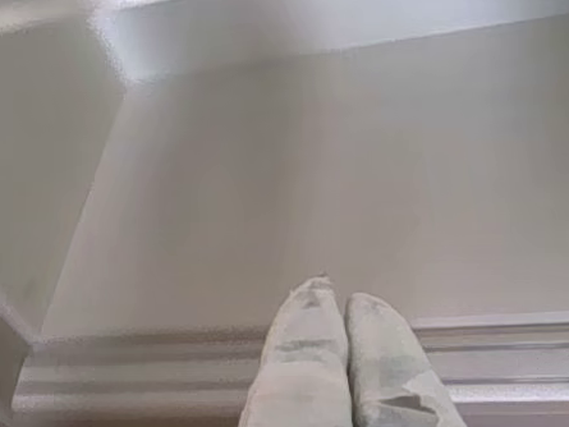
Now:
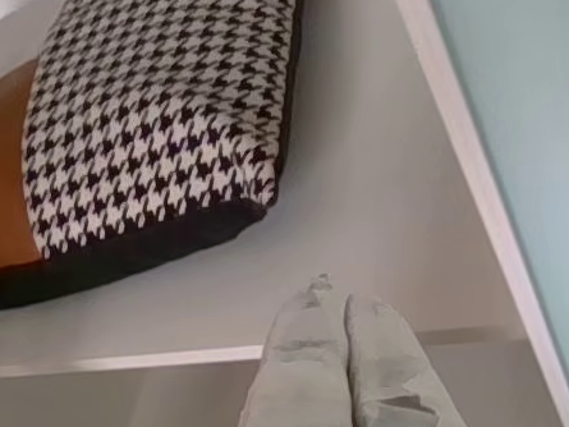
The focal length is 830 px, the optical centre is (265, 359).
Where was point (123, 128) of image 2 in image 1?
out of view
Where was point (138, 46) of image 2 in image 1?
out of view
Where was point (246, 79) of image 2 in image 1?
out of view
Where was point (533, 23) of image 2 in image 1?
out of view
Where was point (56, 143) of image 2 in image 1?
out of view
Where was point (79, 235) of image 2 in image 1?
out of view
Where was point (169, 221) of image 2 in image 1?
out of view
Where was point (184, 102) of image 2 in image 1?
out of view
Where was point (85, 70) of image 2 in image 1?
out of view
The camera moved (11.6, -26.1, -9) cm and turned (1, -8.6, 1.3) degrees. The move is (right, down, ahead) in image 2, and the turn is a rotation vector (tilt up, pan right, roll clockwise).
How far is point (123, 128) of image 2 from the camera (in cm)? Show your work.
In image 1: out of view, so can't triangulate
Estimated depth ~ 63.2 cm
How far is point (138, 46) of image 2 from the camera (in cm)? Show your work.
In image 1: out of view, so can't triangulate
Estimated depth ~ 68.0 cm
